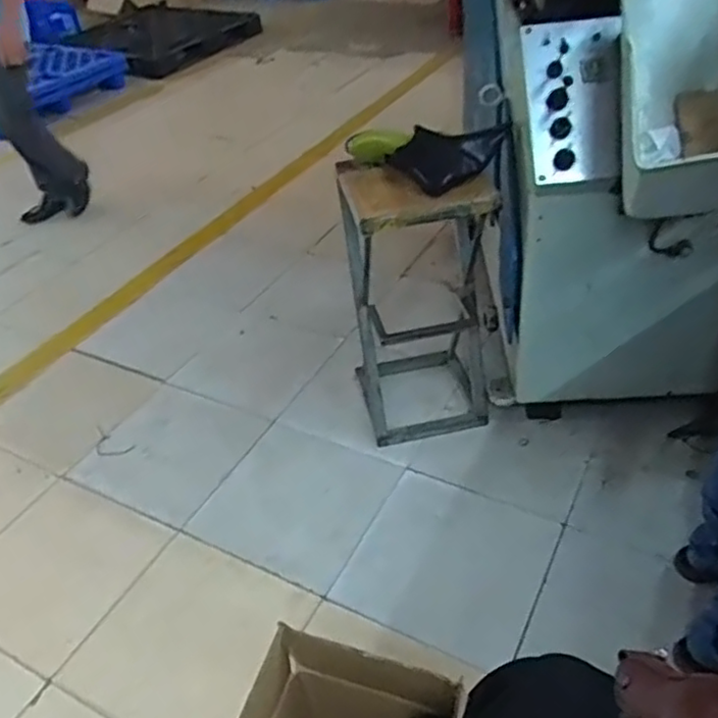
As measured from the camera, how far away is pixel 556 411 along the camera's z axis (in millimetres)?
1825

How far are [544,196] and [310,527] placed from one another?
1.047 meters

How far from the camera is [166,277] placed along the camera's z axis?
7.786 ft

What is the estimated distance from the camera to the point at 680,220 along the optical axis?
1286 millimetres

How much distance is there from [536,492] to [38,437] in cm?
136.0

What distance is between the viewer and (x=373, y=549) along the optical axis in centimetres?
163.8

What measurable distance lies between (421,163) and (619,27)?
1.434 ft

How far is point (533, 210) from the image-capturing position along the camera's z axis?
140.1cm

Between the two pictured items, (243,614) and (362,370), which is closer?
(243,614)

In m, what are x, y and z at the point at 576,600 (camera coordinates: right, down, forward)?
(0.466, 0.517, 1.483)

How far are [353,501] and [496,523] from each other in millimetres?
404

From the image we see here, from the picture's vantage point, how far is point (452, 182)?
55.55 inches

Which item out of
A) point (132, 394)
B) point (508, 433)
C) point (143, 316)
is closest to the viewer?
point (508, 433)

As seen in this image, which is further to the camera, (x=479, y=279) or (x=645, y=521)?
(x=479, y=279)

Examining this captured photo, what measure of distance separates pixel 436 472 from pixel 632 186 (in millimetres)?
829

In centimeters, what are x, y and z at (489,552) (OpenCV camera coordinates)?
(29.9, 44.5, 159.5)

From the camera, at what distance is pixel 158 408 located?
204.4 cm

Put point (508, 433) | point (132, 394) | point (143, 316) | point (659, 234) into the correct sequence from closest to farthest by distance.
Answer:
point (659, 234) → point (508, 433) → point (132, 394) → point (143, 316)

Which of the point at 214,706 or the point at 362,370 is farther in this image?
the point at 362,370

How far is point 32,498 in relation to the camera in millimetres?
1784

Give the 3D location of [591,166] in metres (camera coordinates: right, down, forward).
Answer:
(0.432, -0.358, 1.289)

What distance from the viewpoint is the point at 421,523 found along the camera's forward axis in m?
1.641

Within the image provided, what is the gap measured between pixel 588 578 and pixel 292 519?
2.544 ft
